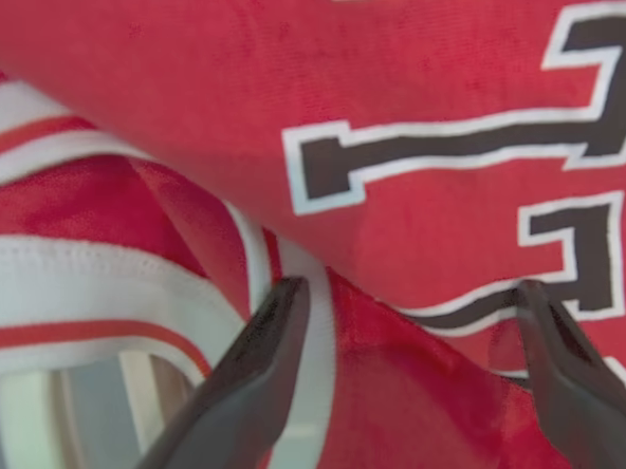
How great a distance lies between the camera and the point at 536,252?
0.10m

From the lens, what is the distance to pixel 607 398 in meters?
0.07

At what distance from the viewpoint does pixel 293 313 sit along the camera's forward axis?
0.319 ft

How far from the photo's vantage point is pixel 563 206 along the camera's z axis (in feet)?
0.32

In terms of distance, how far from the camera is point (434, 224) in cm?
9.8

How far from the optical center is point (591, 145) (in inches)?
3.58
